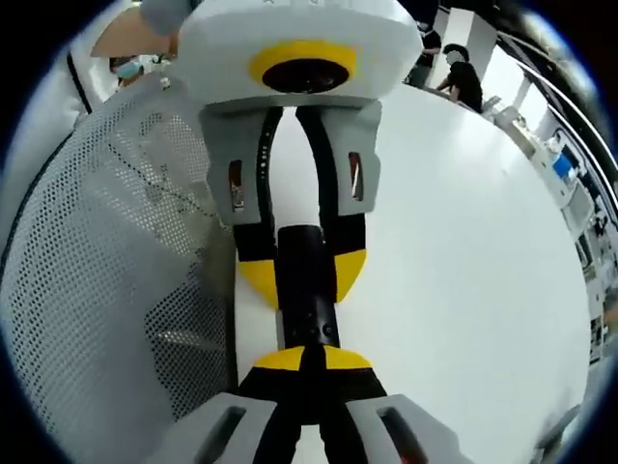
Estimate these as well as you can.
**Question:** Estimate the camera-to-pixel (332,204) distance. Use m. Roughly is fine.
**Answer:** 0.11 m

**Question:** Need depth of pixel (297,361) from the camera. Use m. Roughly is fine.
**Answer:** 0.09 m

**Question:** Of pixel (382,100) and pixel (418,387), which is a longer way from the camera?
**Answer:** Pixel (382,100)

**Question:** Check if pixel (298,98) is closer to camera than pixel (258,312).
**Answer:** Yes

